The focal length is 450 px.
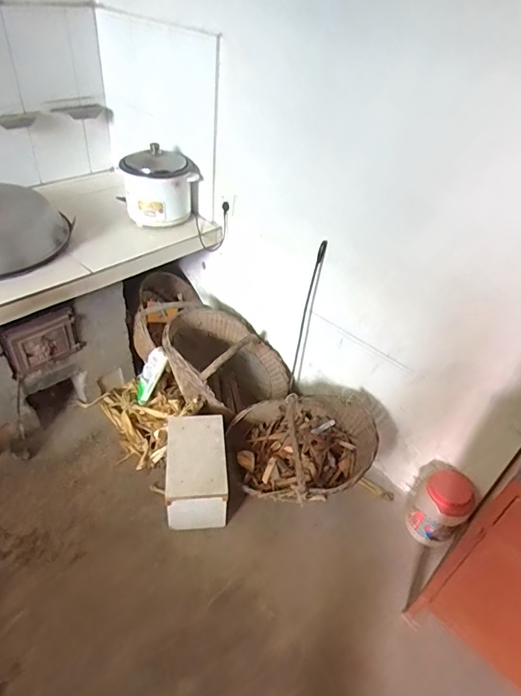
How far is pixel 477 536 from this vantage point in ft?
3.641

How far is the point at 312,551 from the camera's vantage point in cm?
160.1

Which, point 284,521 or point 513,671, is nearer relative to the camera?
point 513,671

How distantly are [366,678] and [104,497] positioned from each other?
3.652 ft

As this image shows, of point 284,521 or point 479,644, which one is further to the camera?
point 284,521

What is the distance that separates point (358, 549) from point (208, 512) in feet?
1.856

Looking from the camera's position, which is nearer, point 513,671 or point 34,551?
point 513,671

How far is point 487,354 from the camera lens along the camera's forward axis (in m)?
1.420

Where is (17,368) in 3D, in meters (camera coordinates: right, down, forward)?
(-0.946, 0.080, 1.741)

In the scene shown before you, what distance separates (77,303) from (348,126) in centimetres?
120.2

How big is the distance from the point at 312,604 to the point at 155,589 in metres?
0.526

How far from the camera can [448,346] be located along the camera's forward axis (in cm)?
150.8

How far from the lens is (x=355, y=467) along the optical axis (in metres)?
1.689

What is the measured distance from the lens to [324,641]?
1419 millimetres

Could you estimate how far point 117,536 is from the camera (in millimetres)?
1643

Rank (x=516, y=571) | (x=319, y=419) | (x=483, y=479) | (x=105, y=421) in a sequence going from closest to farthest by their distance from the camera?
(x=516, y=571)
(x=483, y=479)
(x=319, y=419)
(x=105, y=421)

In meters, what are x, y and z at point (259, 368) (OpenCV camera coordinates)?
(-0.004, 0.097, 2.121)

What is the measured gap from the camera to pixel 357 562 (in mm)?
1592

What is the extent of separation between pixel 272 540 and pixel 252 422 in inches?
17.68

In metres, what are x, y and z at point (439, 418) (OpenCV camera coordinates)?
(0.652, 0.256, 1.629)

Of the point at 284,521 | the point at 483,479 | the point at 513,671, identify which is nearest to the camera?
the point at 513,671

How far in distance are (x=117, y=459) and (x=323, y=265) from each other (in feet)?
3.867

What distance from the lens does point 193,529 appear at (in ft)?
5.353
